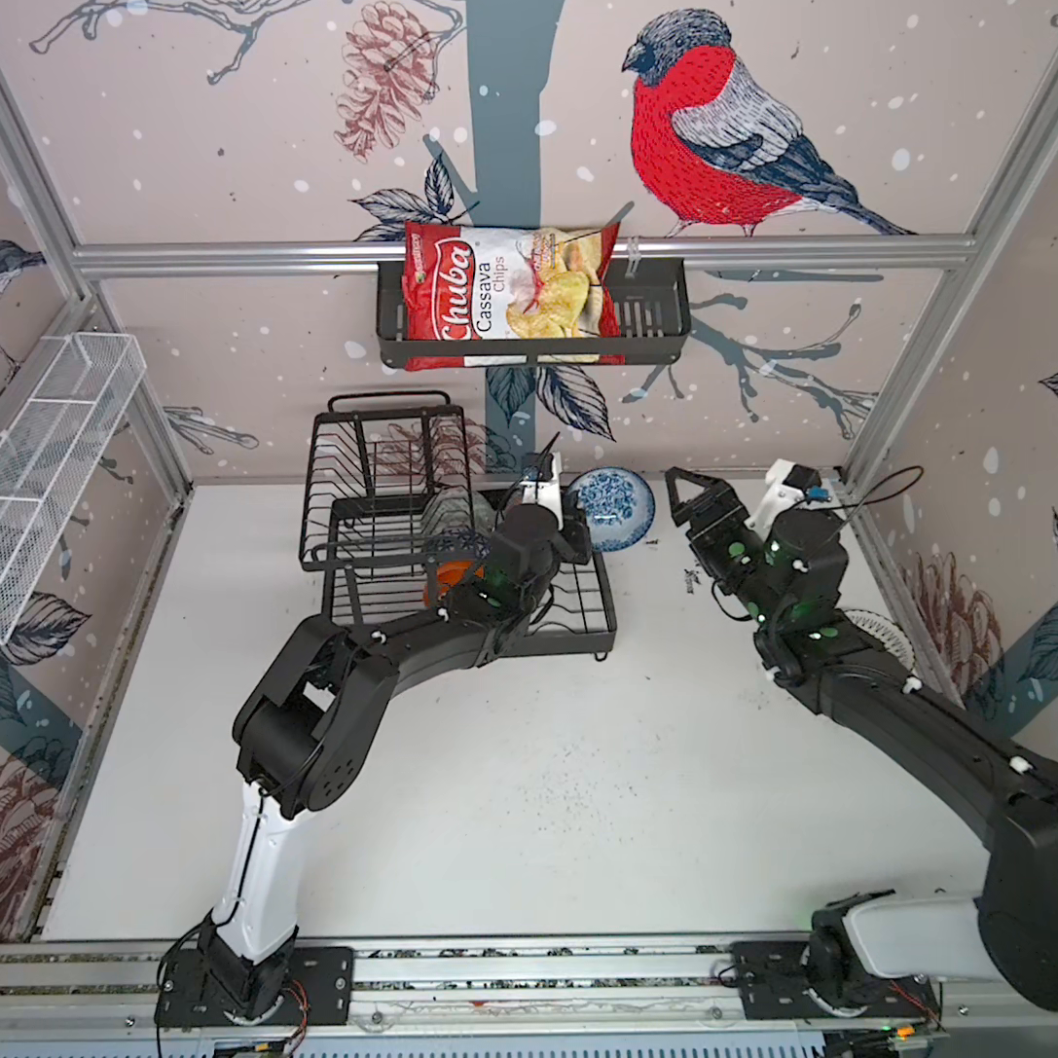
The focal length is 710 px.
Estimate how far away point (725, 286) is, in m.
1.029
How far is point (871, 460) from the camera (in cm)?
124.1
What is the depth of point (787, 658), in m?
0.636
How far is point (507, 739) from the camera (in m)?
0.925
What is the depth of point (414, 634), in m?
0.621
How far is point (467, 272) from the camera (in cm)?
89.8
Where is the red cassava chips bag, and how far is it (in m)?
(458, 282), 0.906 m
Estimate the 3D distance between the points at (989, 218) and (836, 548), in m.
0.626
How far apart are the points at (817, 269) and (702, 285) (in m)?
0.163
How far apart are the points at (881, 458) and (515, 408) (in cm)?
64.3
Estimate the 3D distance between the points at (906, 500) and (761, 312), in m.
0.397
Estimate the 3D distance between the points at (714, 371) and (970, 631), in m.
0.528
